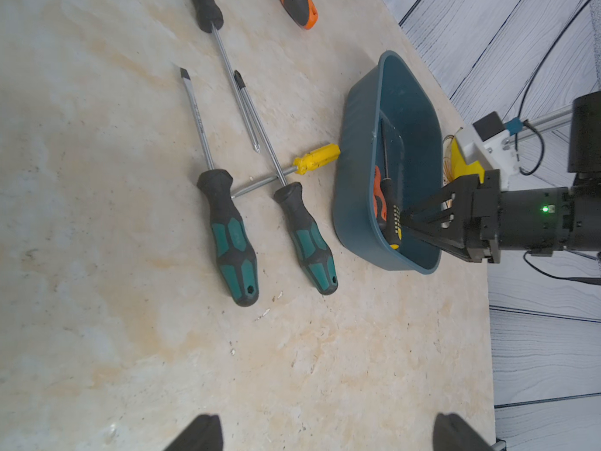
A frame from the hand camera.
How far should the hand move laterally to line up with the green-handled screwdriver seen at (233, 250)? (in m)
0.063 m left

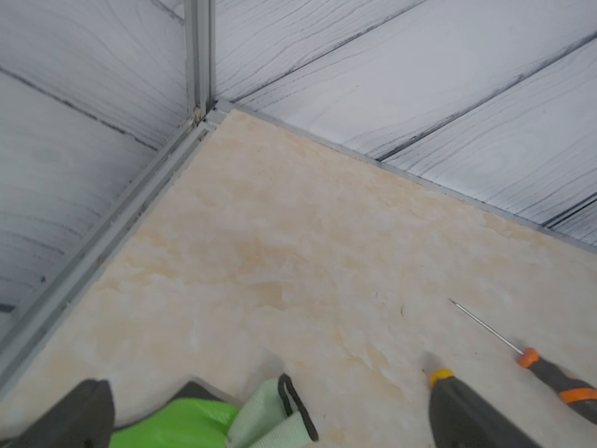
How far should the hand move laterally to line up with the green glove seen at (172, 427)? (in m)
0.064 m left

